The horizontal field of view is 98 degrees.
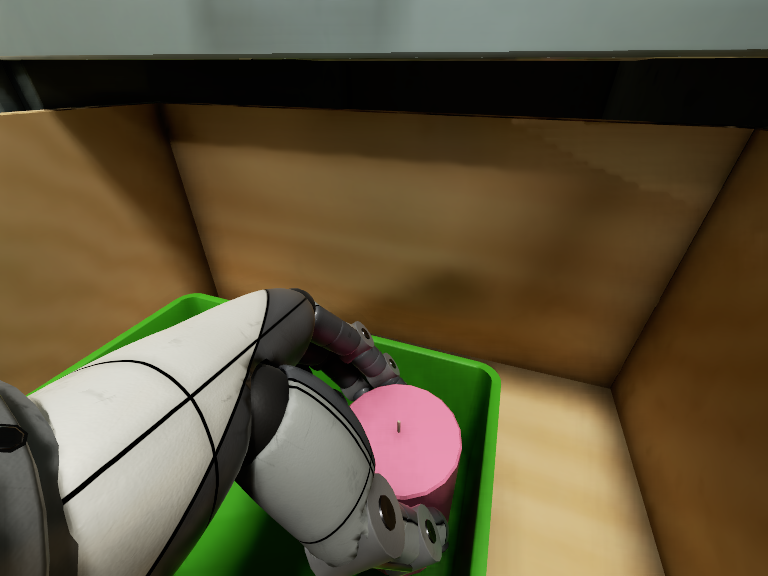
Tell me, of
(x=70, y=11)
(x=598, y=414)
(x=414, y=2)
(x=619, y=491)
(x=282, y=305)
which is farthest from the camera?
(x=598, y=414)

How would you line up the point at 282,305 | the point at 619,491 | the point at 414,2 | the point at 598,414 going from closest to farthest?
the point at 282,305
the point at 414,2
the point at 619,491
the point at 598,414

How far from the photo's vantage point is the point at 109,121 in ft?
0.969

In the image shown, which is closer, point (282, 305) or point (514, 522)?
point (282, 305)

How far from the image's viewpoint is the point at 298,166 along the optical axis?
317 millimetres

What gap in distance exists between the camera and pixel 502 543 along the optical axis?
221 mm

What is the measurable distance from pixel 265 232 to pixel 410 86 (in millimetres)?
513

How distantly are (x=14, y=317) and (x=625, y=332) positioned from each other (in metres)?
0.505

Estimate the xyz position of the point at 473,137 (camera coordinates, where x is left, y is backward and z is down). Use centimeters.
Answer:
(-6.9, -25.6, -11.6)

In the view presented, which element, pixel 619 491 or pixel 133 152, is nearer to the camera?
pixel 619 491

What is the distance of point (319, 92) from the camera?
24.98 inches

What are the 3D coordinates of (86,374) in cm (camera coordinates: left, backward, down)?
(5.4, -6.0, 1.6)

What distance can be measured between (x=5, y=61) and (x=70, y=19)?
117 mm

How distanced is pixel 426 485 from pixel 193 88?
46.5cm

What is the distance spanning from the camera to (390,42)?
0.151 metres

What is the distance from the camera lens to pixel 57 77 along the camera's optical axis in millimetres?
270

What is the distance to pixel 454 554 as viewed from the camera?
211 millimetres

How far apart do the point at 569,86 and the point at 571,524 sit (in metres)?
0.685

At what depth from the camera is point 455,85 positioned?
0.663 meters

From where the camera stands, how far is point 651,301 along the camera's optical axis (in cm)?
27.5

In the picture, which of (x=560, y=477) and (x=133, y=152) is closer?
(x=560, y=477)

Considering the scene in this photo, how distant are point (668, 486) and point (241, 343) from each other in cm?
28.8

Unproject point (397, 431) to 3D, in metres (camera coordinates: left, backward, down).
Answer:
(-0.007, -0.160, 0.069)
